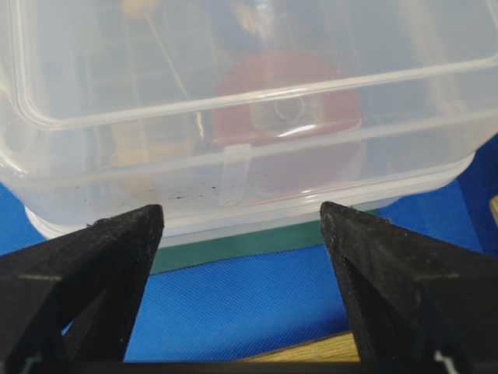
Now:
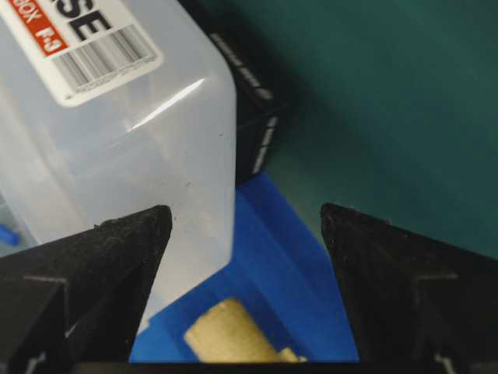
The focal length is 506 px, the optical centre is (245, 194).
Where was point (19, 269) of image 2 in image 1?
on the gripper
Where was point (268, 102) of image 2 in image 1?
out of view
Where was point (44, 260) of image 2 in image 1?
on the gripper
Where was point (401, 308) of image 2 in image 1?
on the gripper
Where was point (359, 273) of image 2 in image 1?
on the gripper
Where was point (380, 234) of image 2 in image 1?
on the gripper
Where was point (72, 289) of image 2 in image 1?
on the gripper
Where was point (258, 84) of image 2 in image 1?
out of view
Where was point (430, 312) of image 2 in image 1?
on the gripper
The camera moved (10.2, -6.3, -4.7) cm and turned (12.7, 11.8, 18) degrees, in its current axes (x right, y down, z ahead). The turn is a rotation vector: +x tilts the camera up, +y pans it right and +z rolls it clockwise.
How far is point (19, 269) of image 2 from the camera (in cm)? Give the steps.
Match in image 1: it moves with the camera, so can't triangulate
Depth by eye ≈ 9.3 cm
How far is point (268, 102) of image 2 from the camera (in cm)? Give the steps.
Match in image 1: out of view, so can't triangulate
Depth by eye ≈ 32.4 cm
